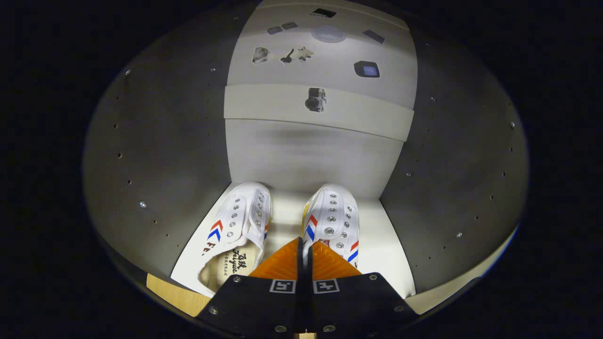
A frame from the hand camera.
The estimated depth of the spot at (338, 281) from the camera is 6.6 cm.
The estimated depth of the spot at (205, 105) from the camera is 16.4 cm.
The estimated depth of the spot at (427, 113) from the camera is 17.1 cm.
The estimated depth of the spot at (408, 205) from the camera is 21.7 cm.
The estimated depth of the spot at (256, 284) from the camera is 6.2 cm.
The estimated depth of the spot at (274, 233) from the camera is 20.5 cm.
